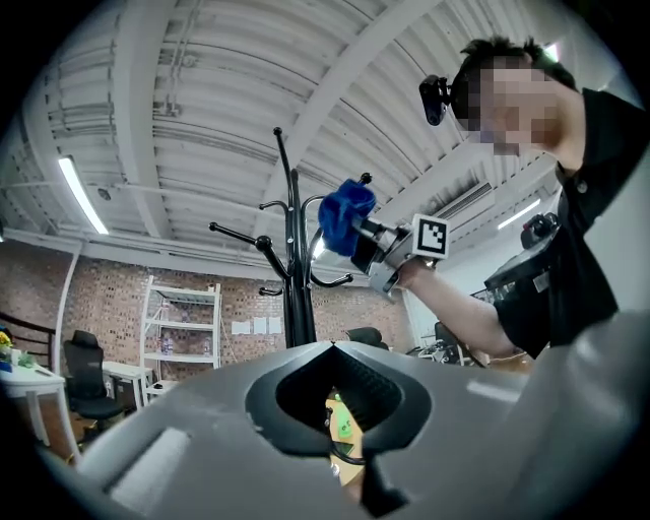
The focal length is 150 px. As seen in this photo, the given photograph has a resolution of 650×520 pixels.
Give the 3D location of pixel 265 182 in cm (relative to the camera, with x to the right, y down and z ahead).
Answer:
(-80.3, -101.9, 164.9)

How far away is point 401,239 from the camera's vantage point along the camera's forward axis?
0.24 m

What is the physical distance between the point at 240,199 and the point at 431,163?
8.518ft

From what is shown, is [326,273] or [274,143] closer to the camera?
[274,143]

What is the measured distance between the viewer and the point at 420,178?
5.855ft

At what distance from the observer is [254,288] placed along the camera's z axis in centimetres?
262.9

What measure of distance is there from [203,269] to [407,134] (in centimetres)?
353.2

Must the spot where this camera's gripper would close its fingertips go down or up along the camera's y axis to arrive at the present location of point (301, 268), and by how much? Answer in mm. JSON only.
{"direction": "up", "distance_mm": 48}

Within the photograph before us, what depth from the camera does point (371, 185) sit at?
75.85 inches

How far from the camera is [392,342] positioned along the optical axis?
4.09 metres

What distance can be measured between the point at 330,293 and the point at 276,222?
6.647 ft

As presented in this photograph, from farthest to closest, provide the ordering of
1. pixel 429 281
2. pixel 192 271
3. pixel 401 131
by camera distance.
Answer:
pixel 192 271
pixel 401 131
pixel 429 281

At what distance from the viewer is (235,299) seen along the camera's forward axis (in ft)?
7.74

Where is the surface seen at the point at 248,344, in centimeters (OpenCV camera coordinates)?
(-136.8, 130.0, 218.0)

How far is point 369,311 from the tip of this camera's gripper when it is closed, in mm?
4241

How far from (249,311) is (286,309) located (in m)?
2.64

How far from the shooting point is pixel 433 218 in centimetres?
22.4

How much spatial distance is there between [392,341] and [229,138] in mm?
5419

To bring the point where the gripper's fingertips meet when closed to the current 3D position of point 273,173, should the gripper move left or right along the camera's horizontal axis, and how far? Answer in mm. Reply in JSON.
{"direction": "left", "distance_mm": 621}

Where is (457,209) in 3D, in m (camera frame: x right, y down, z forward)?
(2.105, -0.943, 2.059)

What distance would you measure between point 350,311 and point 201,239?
355.9 cm

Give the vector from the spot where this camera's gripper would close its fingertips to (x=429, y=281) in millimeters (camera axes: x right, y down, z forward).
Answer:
(167, -25, 138)

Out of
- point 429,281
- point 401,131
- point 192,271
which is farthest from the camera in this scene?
point 192,271

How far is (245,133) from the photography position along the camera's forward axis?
1086mm

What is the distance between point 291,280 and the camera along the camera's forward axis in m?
0.28

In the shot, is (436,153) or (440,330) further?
(440,330)

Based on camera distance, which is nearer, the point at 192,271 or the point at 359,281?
the point at 192,271
